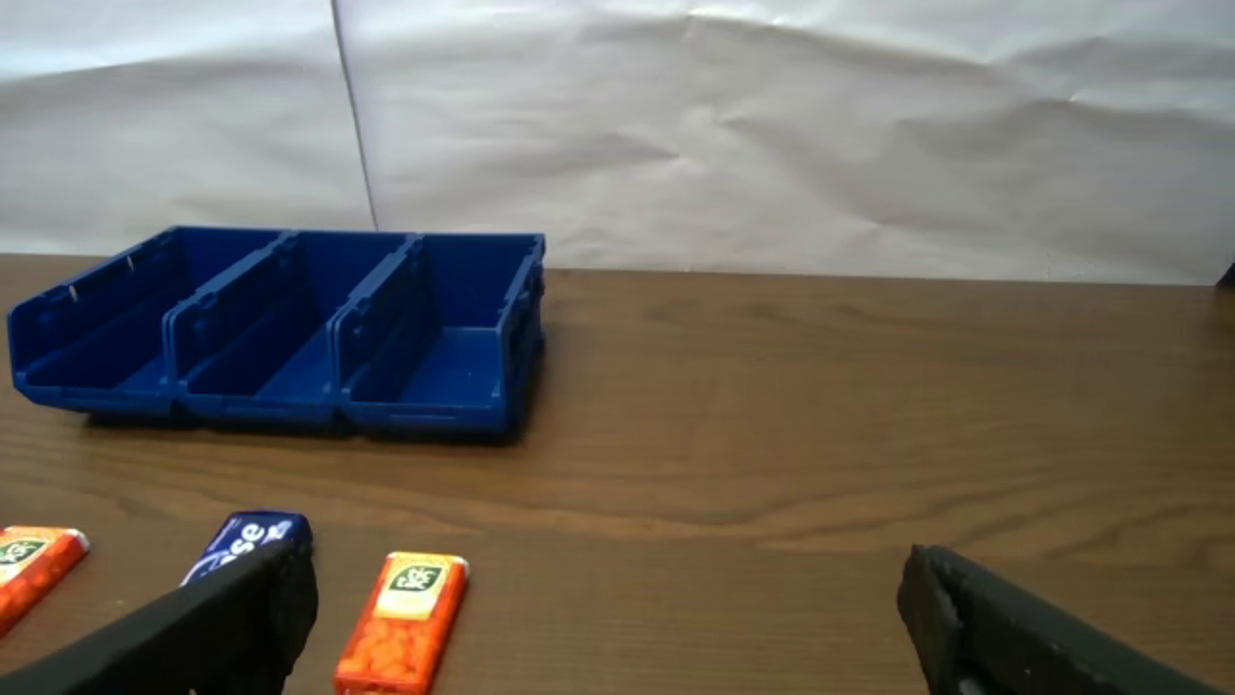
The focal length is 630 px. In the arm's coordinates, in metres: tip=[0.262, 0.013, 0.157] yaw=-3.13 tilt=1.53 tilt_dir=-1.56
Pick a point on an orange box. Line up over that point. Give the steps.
Orange box: pixel (388, 665)
Spot straight below the gripper: below the image
Error right in the image ≈ -0.091 m
Error up in the image ≈ 0.077 m
Image right, in the arm's axes = (cos(yaw), sin(yaw)) = (cos(-3.13), sin(-3.13)) = (-1.000, -0.012)
Image up, in the arm's axes = (-sin(yaw), cos(yaw)) = (0.012, -1.000)
Move = error right × image right + error up × image up = -0.091 × (-1.000, -0.012) + 0.077 × (0.012, -1.000) = (0.092, -0.076) m
Goal = tip + move = (0.262, 0.013) + (0.092, -0.076) = (0.354, -0.063) m
Length of the move = √(0.092² + (-0.076)²) = 0.119 m
Lined up already (within 0.02 m)? 0.119 ≥ 0.02, so no
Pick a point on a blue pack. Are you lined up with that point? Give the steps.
Blue pack: pixel (251, 529)
Spot straight below the gripper: below the image
Error right in the image ≈ -0.175 m
Error up in the image ≈ 0.139 m
Image right, in the arm's axes = (cos(yaw), sin(yaw)) = (cos(-3.13), sin(-3.13)) = (-1.000, -0.012)
Image up, in the arm's axes = (-sin(yaw), cos(yaw)) = (0.012, -1.000)
Move = error right × image right + error up × image up = -0.175 × (-1.000, -0.012) + 0.139 × (0.012, -1.000) = (0.177, -0.137) m
Goal = tip + move = (0.262, 0.013) + (0.177, -0.137) = (0.439, -0.124) m
Length of the move = √(0.177² + (-0.137)²) = 0.224 m
Lined up (within 0.02 m)? 0.224 ≥ 0.02, so no
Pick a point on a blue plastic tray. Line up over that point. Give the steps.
Blue plastic tray: pixel (234, 325)
Spot straight below the gripper: below the image
Error right in the image ≈ -0.250 m
Error up in the image ≈ 0.280 m
Image right, in the arm's axes = (cos(yaw), sin(yaw)) = (cos(-3.13), sin(-3.13)) = (-1.000, -0.012)
Image up, in the arm's axes = (-sin(yaw), cos(yaw)) = (0.012, -1.000)
Move = error right × image right + error up × image up = -0.250 × (-1.000, -0.012) + 0.280 × (0.012, -1.000) = (0.253, -0.277) m
Goal = tip + move = (0.262, 0.013) + (0.253, -0.277) = (0.515, -0.264) m
Length of the move = √(0.253² + (-0.277)²) = 0.375 m
Lined up already (within 0.02 m)? 0.375 ≥ 0.02, so no
